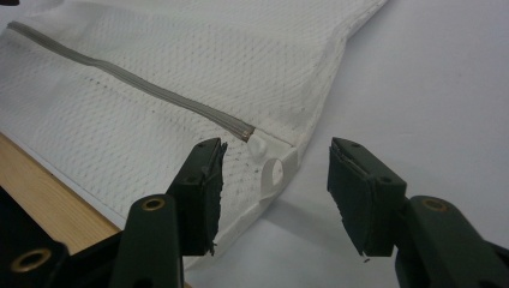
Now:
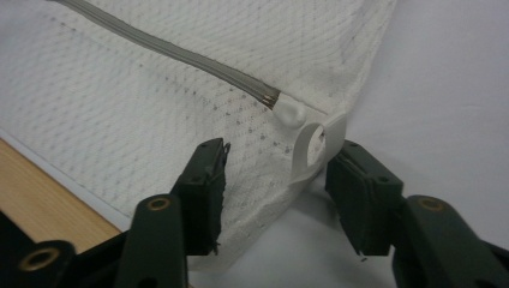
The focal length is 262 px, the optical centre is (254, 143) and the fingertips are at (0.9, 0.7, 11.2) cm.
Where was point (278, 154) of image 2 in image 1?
[251, 175]
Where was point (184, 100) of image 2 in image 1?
[182, 136]
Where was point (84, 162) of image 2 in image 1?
[108, 186]
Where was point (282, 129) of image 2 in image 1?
[253, 157]
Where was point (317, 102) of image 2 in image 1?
[282, 135]
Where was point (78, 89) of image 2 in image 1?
[106, 131]
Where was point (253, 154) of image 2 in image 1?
[233, 174]
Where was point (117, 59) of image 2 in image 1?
[135, 107]
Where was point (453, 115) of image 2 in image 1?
[393, 141]
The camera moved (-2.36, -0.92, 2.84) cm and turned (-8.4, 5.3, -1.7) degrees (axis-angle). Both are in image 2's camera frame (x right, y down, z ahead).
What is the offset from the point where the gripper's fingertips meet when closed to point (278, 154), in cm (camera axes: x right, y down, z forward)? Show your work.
In image 1: (251, 175)
Lens distortion: small
Corrected for the turn = (251, 175) rotated by (8.4, -5.3, 1.7) degrees = (226, 136)
Shift in x = 226 − 278 = -52 px
Pixels from centre = 226 − 254 = -28 px
Depth = (focal length × move right − pixels from centre × move ahead) ÷ shift = (262 × (-2.36) − (-28) × 2.84) ÷ (-52) = (-618.32 − (-79.52)) ÷ (-52) = -538.8 ÷ (-52) = 10.4 cm
Right of the camera = (x − centre x) × depth ÷ focal length = (278 − 254) × 10.4 ÷ 262 = 1.0 cm
Down from the camera = (y − centre y) × depth ÷ focal length = (154 − 143) × 10.4 ÷ 262 = 0.4 cm
From the fingertips = (right, down, depth) − fingertips = (1.0, 0.4, 10.4) − (0.9, 0.7, 11.2) = (0.1, -0.3, -0.8) cm
Between the fingers? yes
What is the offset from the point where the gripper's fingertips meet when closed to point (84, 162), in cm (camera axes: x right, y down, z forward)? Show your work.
In image 1: (108, 186)
Lens distortion: small
Corrected for the turn = (108, 186) rotated by (8.4, -5.3, 1.7) degrees = (76, 144)
Shift in y = 144 − 162 = -18 px
Pixels from centre = 144 − 143 = 1 px
Depth = (focal length × move down − pixels from centre × move ahead) ÷ shift = (262 × (-0.92) − 1 × 2.84) ÷ (-18) = (-241.04 − 2.84) ÷ (-18) = -243.88 ÷ (-18) = 13.5 cm
Right of the camera = (x − centre x) × depth ÷ focal length = (84 − 254) × 13.5 ÷ 262 = -8.8 cm
Down from the camera = (y − centre y) × depth ÷ focal length = (162 − 143) × 13.5 ÷ 262 = 1.0 cm
From the fingertips = (right, down, depth) − fingertips = (-8.8, 1.0, 13.5) − (0.9, 0.7, 11.2) = (-9.7, 0.3, 2.3) cm
Between the fingers? no
